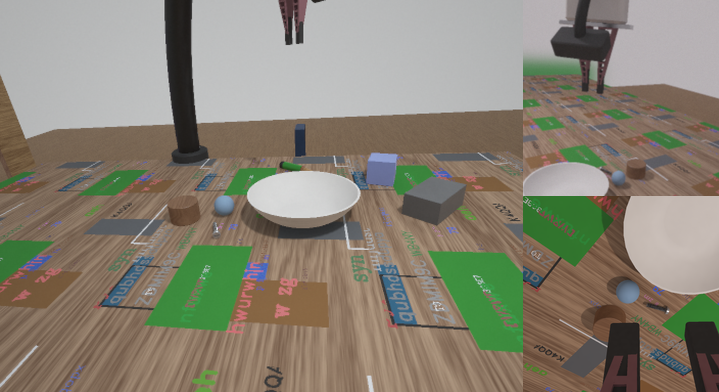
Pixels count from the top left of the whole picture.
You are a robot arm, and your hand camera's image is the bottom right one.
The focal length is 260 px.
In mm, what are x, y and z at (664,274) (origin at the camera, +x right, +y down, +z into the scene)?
(55, -25, 318)

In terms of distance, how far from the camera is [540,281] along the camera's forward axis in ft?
1.183

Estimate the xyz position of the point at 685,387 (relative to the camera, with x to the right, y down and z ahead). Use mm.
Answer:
(125, 181, 489)

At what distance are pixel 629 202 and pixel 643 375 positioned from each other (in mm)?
326

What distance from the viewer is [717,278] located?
1.028ft

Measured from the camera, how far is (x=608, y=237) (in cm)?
32.0

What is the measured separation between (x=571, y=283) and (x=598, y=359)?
158 mm

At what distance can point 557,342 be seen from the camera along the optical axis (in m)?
0.427

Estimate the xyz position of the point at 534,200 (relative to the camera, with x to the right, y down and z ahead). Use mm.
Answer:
(-98, -106, 299)

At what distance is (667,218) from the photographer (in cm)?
29.9

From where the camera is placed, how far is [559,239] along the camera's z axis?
0.324 metres

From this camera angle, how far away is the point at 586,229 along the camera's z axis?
0.316 meters

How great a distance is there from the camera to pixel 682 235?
0.310 metres

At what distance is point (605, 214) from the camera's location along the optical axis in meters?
0.304
